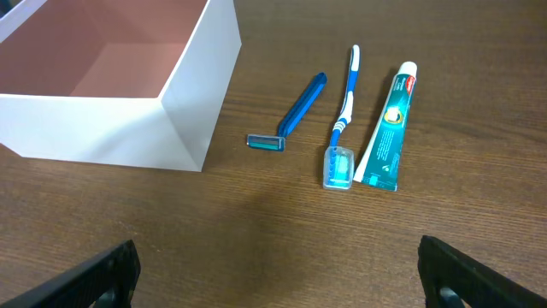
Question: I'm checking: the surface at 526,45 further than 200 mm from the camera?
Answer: Yes

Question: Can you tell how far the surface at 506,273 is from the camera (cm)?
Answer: About 18.6 cm.

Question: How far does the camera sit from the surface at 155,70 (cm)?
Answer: That's 34.2 cm.

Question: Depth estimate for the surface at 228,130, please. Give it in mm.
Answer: The surface at 228,130 sits about 278 mm away.

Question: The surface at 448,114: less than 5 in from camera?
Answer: No

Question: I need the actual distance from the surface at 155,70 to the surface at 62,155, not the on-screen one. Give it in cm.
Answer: They're about 14.2 cm apart.

